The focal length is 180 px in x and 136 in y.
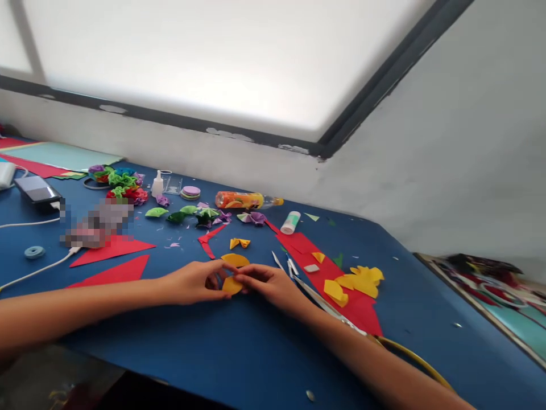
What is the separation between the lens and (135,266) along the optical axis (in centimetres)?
24.9

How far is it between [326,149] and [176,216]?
51.3 centimetres

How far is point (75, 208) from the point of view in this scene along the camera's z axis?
0.27 metres

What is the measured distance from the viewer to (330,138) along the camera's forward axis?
2.066 ft

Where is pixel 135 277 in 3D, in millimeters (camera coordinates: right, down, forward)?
(-210, 160, 236)

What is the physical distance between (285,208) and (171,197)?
0.38 m

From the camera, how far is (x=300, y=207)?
721 mm

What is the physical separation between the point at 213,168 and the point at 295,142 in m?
0.27

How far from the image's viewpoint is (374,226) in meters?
0.80

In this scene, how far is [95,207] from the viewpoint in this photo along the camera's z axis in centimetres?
30.3

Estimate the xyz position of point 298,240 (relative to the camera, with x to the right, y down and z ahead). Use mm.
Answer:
(56, 116, 527)

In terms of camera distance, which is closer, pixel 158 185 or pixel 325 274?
pixel 158 185

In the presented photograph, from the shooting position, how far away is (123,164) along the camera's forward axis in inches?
19.60

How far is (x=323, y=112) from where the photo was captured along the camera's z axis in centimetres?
58.9

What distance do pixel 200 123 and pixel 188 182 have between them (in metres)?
0.24

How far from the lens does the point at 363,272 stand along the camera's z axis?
19.53 inches

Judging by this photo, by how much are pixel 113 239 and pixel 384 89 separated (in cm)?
74.7

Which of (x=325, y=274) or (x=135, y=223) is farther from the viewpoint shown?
(x=325, y=274)

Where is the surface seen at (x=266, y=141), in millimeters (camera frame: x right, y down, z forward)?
(-20, -258, 597)

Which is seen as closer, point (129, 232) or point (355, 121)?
point (129, 232)

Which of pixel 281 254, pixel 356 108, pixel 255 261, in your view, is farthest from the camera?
pixel 356 108

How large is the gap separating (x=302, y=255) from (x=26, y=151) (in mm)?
957

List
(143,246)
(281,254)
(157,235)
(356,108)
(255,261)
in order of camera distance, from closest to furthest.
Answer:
(143,246), (157,235), (255,261), (281,254), (356,108)
